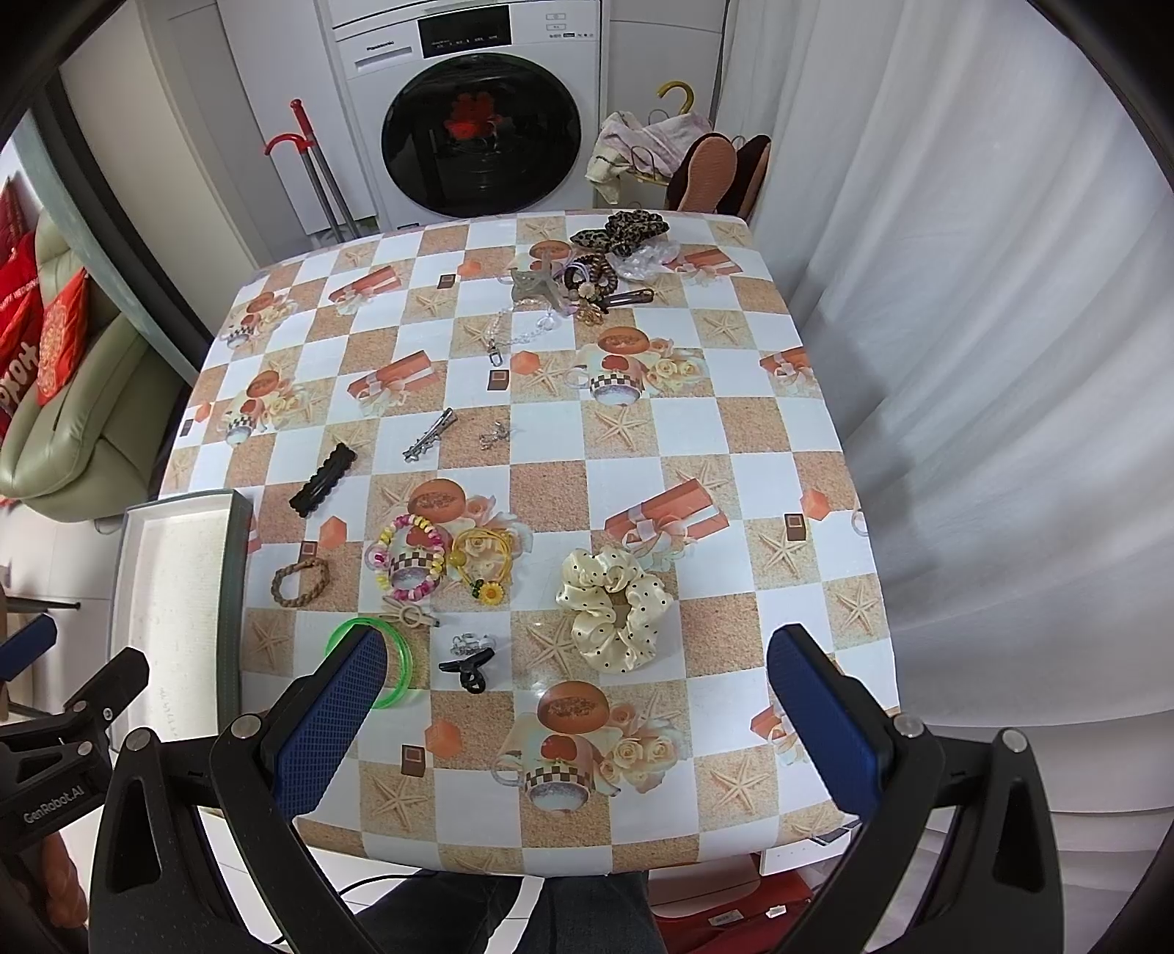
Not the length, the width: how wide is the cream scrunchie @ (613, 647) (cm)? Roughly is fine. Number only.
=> 7
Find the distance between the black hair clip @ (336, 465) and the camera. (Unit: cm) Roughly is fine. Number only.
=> 39
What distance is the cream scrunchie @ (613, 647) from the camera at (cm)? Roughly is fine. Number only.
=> 32
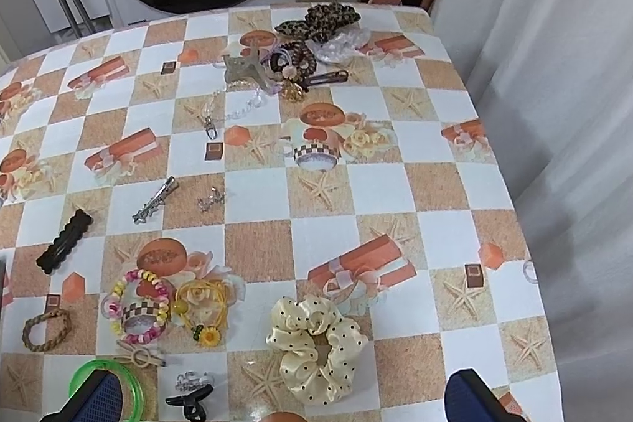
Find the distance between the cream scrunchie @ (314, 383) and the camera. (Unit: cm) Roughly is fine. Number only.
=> 31
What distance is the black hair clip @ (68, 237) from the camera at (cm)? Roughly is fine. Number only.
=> 38
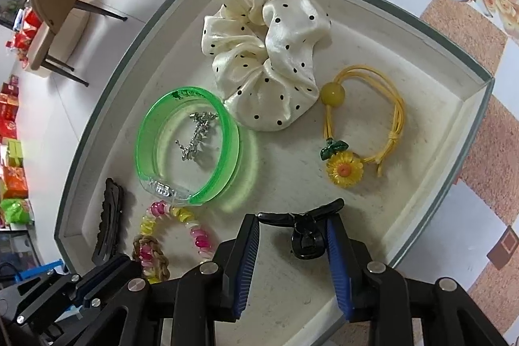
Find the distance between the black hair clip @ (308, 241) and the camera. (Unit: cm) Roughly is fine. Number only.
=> 12
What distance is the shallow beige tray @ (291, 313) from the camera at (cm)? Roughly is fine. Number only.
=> 13
